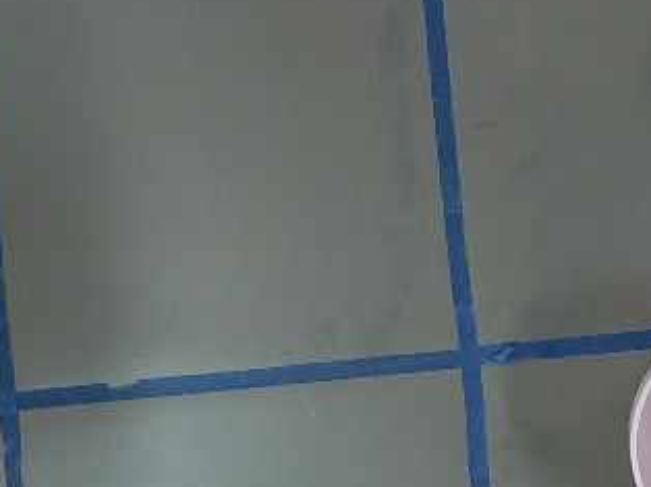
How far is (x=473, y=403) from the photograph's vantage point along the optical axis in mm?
493

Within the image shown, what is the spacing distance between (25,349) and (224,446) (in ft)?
0.380

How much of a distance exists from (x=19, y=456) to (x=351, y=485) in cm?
17.4

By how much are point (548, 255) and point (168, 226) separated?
19.6 cm

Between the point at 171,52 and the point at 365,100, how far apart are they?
0.341 ft

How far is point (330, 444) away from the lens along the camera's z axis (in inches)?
19.65

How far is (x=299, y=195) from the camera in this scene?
0.499m

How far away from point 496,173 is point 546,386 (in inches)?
4.44

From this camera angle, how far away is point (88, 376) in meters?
0.510

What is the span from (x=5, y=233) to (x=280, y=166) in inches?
5.84

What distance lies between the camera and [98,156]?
50.8 centimetres

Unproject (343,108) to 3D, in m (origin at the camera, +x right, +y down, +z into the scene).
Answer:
(0.009, -0.069, 0.496)

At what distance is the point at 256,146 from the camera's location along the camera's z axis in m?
0.501

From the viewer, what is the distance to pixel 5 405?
514mm

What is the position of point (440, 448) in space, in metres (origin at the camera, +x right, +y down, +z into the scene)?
(0.059, 0.106, 0.495)

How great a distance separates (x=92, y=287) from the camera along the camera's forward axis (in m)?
0.509

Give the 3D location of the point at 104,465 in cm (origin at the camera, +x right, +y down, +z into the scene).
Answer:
(-11.4, 11.5, 51.0)

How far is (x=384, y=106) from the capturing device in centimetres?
49.4
